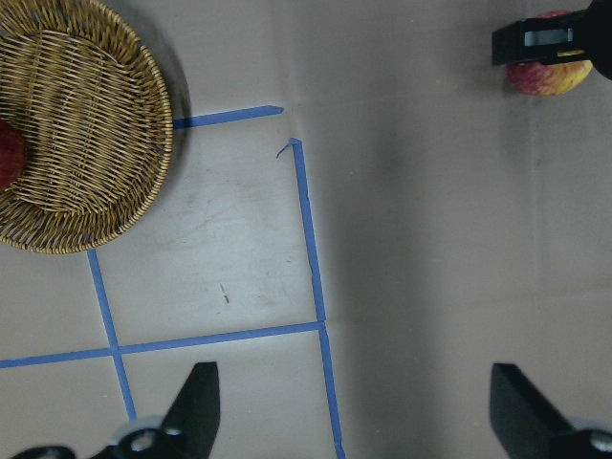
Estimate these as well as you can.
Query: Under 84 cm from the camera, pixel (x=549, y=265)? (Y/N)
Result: Y
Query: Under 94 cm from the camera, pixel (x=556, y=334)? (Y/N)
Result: Y
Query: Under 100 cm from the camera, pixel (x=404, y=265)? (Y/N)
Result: Y
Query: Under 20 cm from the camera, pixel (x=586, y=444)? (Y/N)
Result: Y
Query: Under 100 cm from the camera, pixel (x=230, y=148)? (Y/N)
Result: Y
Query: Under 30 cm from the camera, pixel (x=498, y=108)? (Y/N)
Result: N
